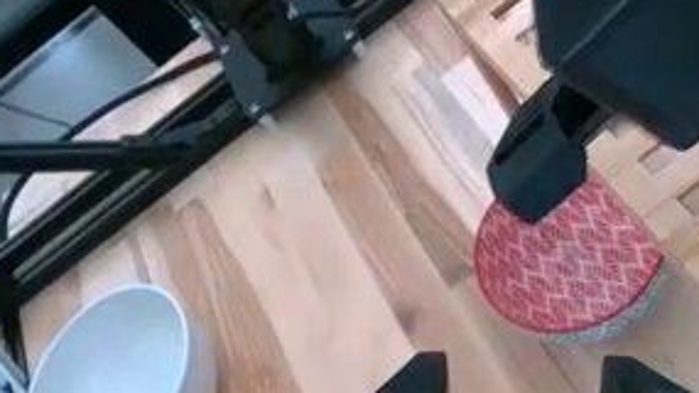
The scene depth at pixel x=280, y=281 is 645 millimeters.
In this image, the depth of pixel x=168, y=30 is roughly 1078 millimeters.
Between pixel x=550, y=259 and pixel x=472, y=153, the one closer to the camera is pixel x=550, y=259.
Relative to the camera, pixel x=104, y=124 sits at a depth of 903 millimeters.
In this photo, of pixel x=165, y=13 and pixel x=420, y=79, the one closer to the camera is pixel x=420, y=79.
A straight line from pixel x=168, y=30 to pixel x=280, y=281 would be 545 millimeters long.
As the crow flies, pixel x=104, y=124 to pixel x=420, y=79 is 390 millimeters.
The straight-line distance between pixel x=550, y=259 and pixel x=165, y=13 is 736 millimeters.
